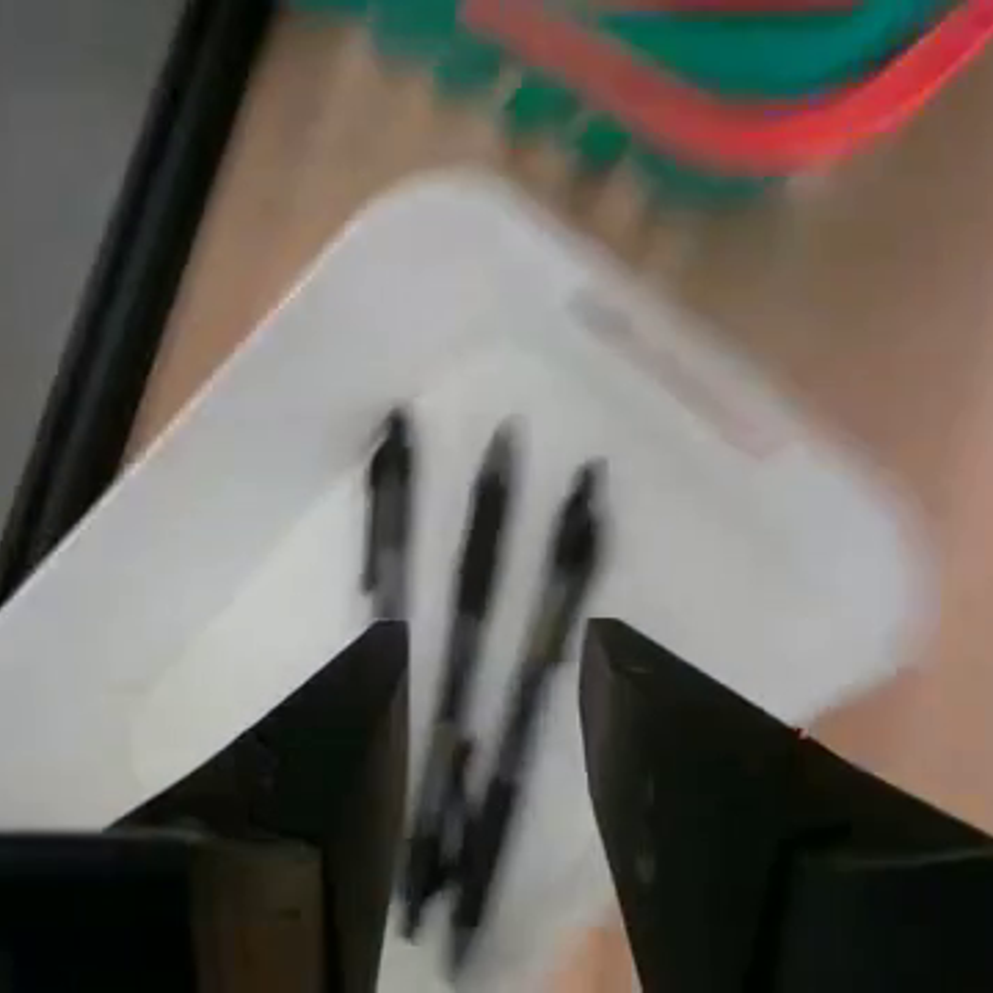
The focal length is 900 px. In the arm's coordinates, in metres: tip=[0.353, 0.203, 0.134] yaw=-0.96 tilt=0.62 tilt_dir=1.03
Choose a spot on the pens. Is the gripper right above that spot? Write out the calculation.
Pens: pixel (470, 622)
Where the gripper would land: (602, 679)
Gap right in the picture ≈ -0.035 m
Gap up in the picture ≈ 0.016 m
Picture right, in the arm's axes = (cos(yaw), sin(yaw)) = (cos(-0.96), sin(-0.96)) = (0.574, -0.819)
Picture up, in the arm's axes = (-sin(yaw), cos(yaw)) = (0.819, 0.574)
Move = gap right · picture right + gap up · picture up = -0.035 · (0.574, -0.819) + 0.016 · (0.819, 0.574) = (-0.007, 0.038) m
New position = tip + move = (0.353, 0.203) + (-0.007, 0.038) = (0.346, 0.241) m
Length of the move = √((-0.007)² + 0.038²) = 0.039 m
Lined up (within 0.02 m)? 0.039 ≥ 0.02, so no
